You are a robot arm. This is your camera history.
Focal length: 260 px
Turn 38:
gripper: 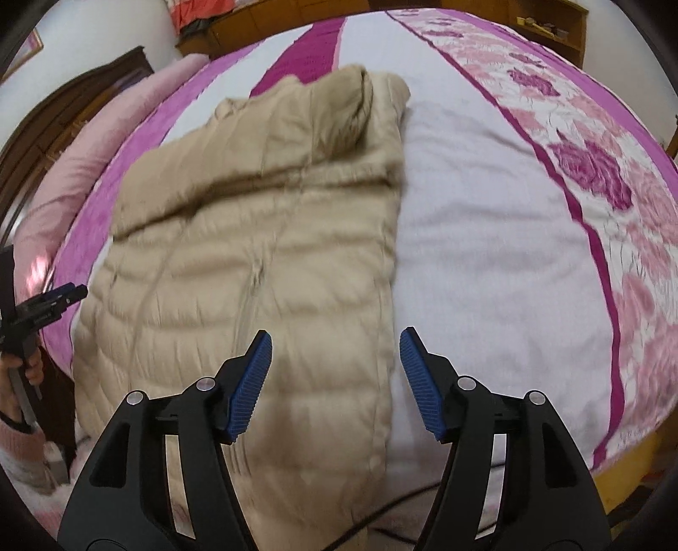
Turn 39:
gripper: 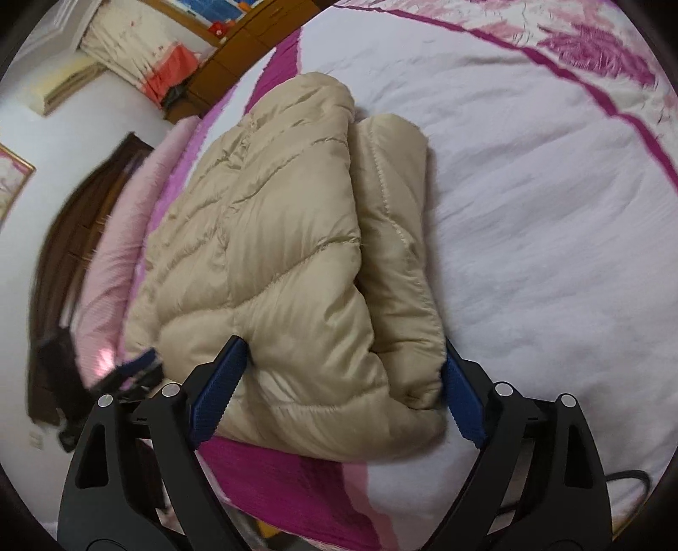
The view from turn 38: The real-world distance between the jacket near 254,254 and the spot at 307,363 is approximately 0.096 meters.
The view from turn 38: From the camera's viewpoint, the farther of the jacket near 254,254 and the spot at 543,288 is the jacket near 254,254.
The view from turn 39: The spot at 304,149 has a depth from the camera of 0.110 meters.
